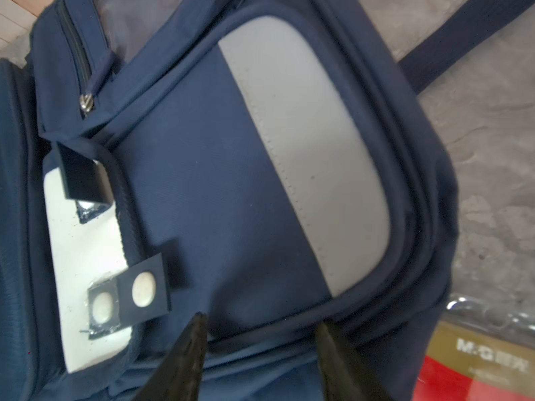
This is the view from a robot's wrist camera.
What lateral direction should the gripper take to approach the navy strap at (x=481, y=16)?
right
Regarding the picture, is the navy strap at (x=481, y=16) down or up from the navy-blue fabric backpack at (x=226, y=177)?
up
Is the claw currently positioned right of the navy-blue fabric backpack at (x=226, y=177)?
yes
